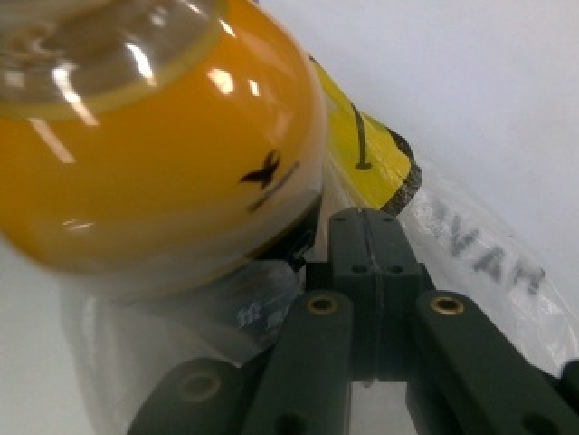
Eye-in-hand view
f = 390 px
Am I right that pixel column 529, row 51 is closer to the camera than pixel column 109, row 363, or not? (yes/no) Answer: no
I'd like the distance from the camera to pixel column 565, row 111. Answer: Around 8.1 in.
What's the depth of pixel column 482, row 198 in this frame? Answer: The camera is 7.4 in from pixel column 482, row 198.
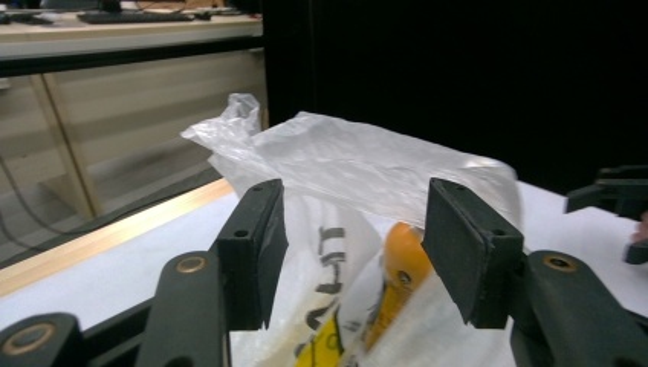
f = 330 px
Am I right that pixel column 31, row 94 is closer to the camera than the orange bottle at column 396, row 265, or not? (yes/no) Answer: no
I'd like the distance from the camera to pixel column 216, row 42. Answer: Around 45.1 in.
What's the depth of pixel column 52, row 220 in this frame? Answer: The camera is 54.2 in from pixel column 52, row 220.
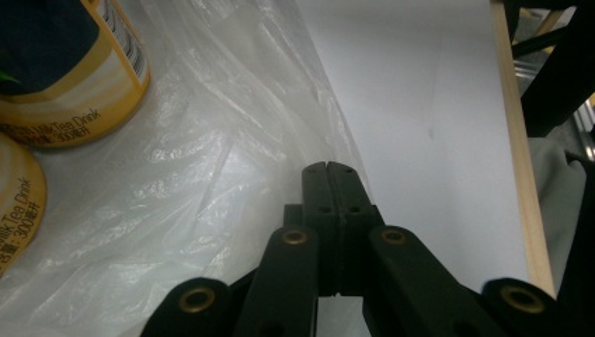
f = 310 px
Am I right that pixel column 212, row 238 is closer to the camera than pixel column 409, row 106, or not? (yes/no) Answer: yes
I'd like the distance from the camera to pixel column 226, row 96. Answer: Around 4.8 in.
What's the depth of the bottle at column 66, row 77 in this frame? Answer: The camera is 3.7 in from the bottle at column 66, row 77.
